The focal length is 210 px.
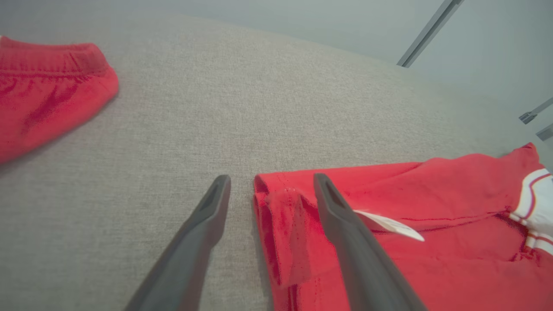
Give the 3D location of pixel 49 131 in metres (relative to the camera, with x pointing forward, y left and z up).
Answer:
(0.125, 0.141, 0.022)

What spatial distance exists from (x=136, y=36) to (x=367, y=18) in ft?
2.127

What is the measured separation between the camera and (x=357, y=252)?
0.212ft

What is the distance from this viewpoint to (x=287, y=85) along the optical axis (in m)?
0.234

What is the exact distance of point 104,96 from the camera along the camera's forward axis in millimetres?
153

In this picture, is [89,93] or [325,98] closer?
[89,93]

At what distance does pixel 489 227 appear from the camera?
19.3cm

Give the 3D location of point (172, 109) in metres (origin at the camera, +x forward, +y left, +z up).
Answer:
(0.171, 0.084, 0.046)

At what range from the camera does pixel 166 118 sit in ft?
0.538

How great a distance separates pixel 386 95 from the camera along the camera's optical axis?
28.6 cm

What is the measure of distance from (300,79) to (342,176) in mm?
140

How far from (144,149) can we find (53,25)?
205 millimetres

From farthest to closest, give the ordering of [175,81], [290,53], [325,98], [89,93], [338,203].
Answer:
1. [290,53]
2. [325,98]
3. [175,81]
4. [89,93]
5. [338,203]

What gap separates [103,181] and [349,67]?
32.4cm

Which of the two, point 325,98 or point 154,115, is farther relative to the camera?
point 325,98

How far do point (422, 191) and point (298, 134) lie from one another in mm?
112

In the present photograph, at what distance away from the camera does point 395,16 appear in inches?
24.28

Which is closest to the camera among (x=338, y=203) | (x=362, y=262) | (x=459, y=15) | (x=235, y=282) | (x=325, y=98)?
(x=362, y=262)

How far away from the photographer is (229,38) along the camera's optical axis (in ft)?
0.882

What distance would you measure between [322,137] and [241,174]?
0.292ft

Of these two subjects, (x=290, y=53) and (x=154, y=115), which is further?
(x=290, y=53)

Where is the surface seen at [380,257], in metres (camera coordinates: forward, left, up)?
(0.062, -0.031, -0.027)

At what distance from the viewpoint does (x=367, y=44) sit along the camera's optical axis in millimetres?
683
